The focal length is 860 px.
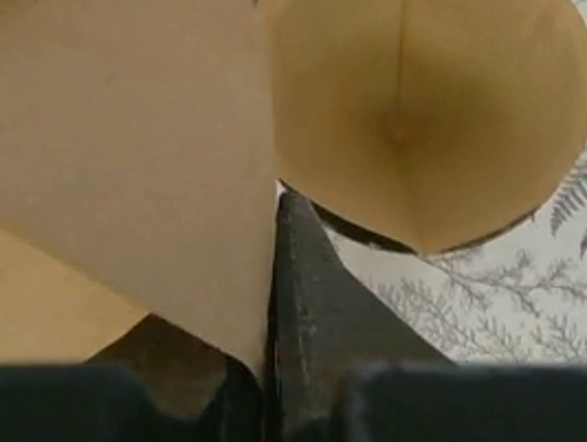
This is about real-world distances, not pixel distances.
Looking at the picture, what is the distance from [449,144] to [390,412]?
281 millimetres

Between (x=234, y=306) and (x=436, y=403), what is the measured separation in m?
0.063

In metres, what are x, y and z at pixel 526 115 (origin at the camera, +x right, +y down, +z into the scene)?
(0.075, -0.034, 0.275)

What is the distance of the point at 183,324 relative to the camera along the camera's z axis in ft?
0.299

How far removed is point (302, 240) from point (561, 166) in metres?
0.159

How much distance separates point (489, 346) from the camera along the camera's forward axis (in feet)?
1.534

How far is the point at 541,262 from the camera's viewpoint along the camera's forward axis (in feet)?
1.528

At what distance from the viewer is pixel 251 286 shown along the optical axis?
10.3 centimetres

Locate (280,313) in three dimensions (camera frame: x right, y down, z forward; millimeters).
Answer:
(-1, 10, 97)

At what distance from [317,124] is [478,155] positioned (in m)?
0.055

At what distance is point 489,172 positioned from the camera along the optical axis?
27.6cm

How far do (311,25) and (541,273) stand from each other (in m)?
0.242

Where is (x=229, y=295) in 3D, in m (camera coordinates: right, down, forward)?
(-0.007, 0.008, 0.099)

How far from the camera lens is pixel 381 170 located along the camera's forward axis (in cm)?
31.0

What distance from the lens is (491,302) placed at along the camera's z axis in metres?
0.467

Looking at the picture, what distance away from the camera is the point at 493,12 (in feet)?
0.892

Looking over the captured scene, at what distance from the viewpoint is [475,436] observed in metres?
0.033
